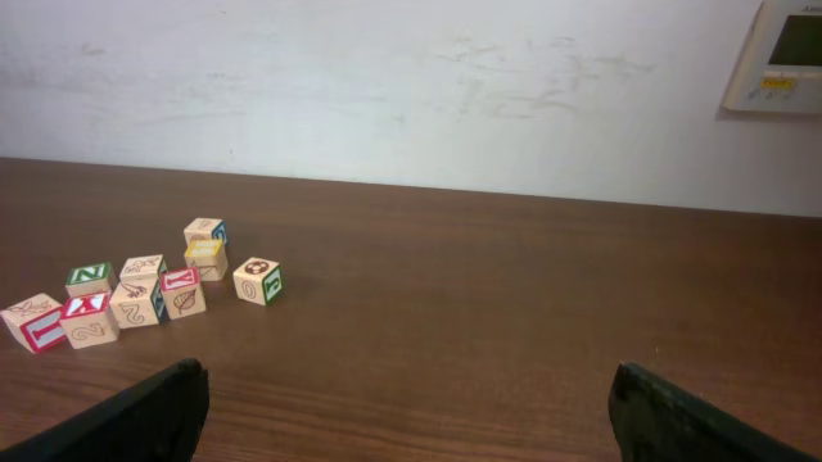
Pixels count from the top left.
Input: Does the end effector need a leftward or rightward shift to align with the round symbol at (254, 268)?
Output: Left
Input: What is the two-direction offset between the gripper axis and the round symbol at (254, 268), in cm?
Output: 14.3 centimetres left; 12.2 centimetres down
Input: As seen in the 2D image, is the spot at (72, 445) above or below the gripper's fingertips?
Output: Below
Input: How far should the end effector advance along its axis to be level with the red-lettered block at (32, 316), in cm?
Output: 18.7 centimetres
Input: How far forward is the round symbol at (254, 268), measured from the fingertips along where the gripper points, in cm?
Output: 26.2 centimetres
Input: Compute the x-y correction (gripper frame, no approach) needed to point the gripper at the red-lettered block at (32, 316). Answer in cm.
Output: 28.9 centimetres left; 12.1 centimetres down
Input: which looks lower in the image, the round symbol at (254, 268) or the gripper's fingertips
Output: The gripper's fingertips
